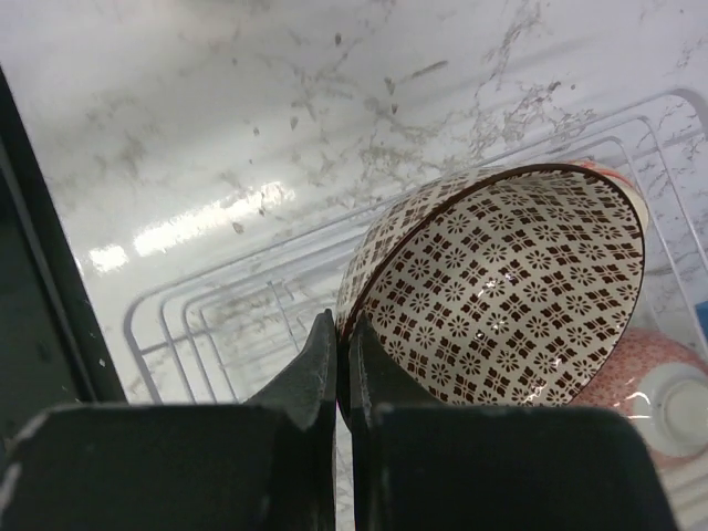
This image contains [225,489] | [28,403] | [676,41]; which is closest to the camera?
[225,489]

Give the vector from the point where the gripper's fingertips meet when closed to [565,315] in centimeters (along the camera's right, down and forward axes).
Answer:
(9.0, -0.1, 2.8)

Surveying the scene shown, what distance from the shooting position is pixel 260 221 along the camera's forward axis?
1.232 ft

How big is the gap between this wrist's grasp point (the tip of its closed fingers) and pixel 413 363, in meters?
0.048

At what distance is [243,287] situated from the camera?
0.373 meters

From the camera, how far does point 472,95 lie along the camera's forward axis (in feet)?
1.280

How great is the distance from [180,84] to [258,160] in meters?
0.095

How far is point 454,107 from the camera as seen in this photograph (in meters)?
0.389

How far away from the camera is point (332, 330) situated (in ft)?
0.421

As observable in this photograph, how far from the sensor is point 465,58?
0.391 meters

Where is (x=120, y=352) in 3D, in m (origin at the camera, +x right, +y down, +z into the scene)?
(-0.198, 0.073, 0.367)

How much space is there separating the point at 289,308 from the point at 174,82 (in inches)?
8.69

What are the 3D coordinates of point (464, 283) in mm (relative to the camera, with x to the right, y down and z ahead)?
(48, 7, 186)

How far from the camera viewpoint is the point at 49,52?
14.52 inches

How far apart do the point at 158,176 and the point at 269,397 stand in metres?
0.343

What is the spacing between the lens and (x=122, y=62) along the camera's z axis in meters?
0.372

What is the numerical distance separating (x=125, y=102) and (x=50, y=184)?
0.095 m

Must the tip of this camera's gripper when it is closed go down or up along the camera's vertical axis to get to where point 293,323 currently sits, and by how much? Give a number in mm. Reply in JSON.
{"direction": "down", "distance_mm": 28}

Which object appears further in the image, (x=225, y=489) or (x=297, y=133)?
(x=297, y=133)

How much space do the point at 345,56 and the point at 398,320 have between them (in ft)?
0.963

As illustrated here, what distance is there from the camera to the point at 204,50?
376mm

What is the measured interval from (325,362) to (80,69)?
40.2cm

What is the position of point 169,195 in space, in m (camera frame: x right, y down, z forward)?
(-0.157, -0.062, 0.372)

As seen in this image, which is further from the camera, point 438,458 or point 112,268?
point 112,268

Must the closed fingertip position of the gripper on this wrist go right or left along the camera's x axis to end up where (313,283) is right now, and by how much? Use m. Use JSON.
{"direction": "left", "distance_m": 0.032}

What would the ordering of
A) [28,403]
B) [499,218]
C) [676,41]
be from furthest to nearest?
1. [676,41]
2. [28,403]
3. [499,218]

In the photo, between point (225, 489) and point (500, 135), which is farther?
point (500, 135)
